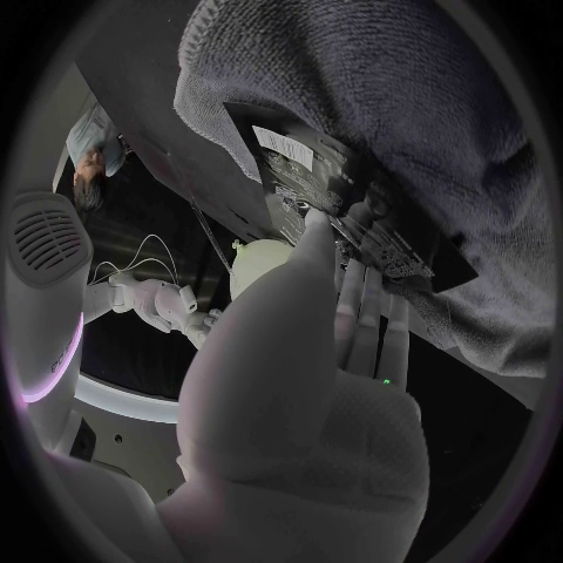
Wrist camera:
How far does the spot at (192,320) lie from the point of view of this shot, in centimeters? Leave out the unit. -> 35.6
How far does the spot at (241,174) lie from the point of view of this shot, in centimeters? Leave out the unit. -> 13.6
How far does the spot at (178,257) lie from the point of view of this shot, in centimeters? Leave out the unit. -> 100.0
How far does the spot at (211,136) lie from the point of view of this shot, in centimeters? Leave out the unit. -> 8.2
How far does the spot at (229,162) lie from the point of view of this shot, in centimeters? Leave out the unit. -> 12.4
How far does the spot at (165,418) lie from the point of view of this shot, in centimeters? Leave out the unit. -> 112.2
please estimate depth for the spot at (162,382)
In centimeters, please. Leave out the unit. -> 124.2
